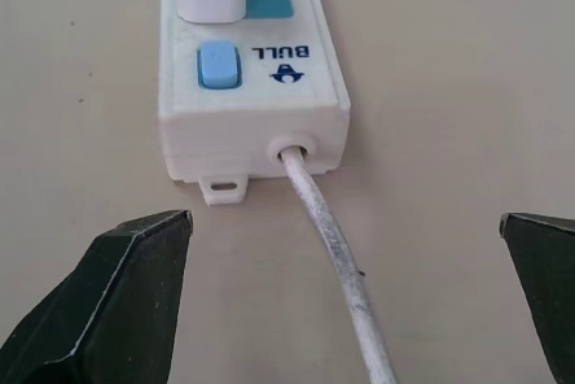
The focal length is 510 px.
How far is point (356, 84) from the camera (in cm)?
21.7
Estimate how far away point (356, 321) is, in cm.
12.4
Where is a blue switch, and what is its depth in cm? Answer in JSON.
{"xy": [219, 66], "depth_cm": 15.7}
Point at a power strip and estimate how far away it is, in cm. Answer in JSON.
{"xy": [251, 87], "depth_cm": 15.7}
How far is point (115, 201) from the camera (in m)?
0.17
